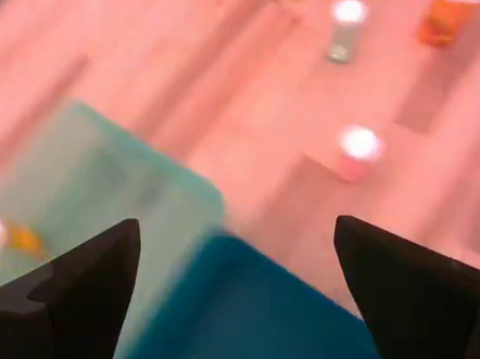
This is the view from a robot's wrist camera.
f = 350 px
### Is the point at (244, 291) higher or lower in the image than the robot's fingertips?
lower

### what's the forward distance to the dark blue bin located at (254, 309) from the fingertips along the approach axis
14.3 cm

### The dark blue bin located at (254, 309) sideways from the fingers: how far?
right by 3.3 cm

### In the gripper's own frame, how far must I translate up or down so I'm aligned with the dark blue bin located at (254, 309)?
down by 15.6 cm

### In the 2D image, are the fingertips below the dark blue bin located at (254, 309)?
no

